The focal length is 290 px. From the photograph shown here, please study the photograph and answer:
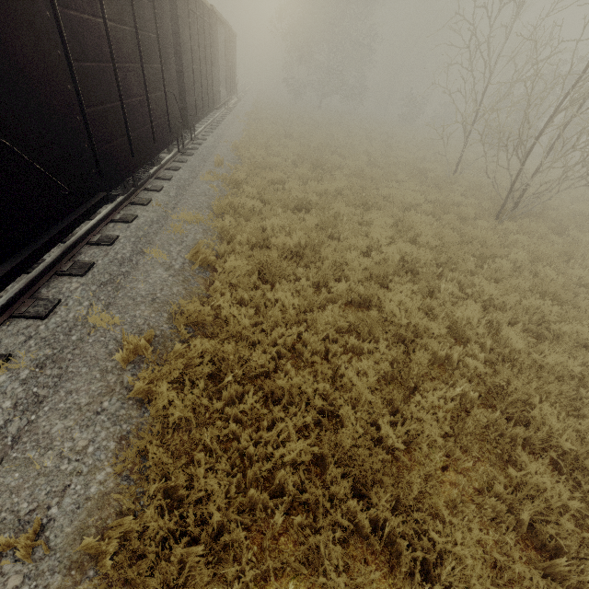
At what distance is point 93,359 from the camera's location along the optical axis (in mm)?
3734

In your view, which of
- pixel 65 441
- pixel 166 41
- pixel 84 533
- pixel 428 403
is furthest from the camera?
pixel 166 41

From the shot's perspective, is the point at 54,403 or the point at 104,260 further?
the point at 104,260

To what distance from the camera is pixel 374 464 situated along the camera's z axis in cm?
299

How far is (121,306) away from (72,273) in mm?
1052

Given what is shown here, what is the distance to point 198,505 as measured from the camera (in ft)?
9.27

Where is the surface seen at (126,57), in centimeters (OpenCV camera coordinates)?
(-293, -414, 514)

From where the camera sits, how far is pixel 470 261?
727 centimetres

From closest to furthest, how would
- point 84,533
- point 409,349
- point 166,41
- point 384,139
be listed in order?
point 84,533 < point 409,349 < point 166,41 < point 384,139

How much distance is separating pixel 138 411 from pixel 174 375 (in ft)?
1.86

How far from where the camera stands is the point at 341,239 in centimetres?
786

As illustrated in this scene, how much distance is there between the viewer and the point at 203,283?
18.5 ft

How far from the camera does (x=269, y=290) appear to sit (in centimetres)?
564

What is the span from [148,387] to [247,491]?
1.64 m

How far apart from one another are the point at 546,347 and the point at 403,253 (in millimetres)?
3276

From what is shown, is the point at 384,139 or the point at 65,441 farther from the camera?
the point at 384,139

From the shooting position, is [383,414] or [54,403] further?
[383,414]

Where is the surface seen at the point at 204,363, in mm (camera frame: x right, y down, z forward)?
(-1216, 941, 3990)

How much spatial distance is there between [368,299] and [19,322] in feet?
18.1

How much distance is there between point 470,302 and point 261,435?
4.57 meters

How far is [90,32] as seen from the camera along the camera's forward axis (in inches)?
161
